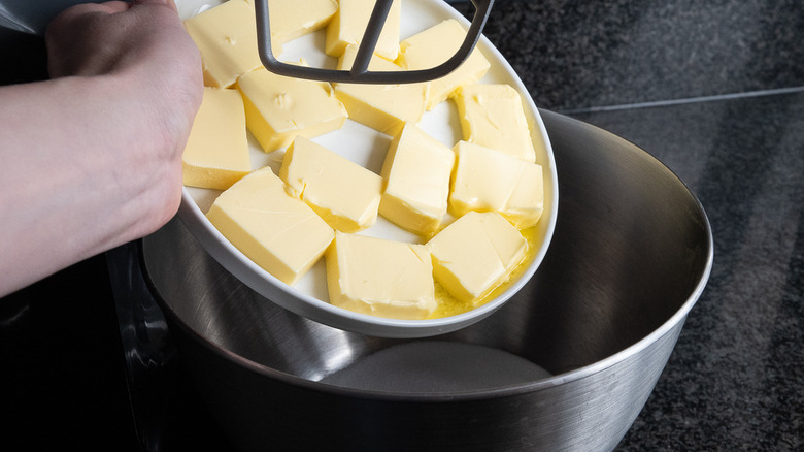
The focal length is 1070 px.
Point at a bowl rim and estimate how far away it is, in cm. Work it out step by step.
Position in the image: (468, 394)
Edge pixels: (192, 336), (699, 295)
Span in the image = sqrt((699 - 192)^2 + (336 - 295)^2) = 509 px
Actual span ≈ 18.7 cm
Depth = focal length * actual span / span in the image = 1070 * 18.7 / 509 = 39.3 cm
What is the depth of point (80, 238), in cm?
35.2
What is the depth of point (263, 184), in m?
0.455
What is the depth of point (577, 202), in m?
0.611
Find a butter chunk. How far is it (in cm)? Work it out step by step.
Position in the image: (271, 225)
Edge pixels: (225, 191), (317, 260)
Span in the image = sqrt((317 - 225)^2 + (260 - 191)^2) = 115 px
Actual span ≈ 4.8 cm
Depth = focal length * actual span / span in the image = 1070 * 4.8 / 115 = 44.7 cm
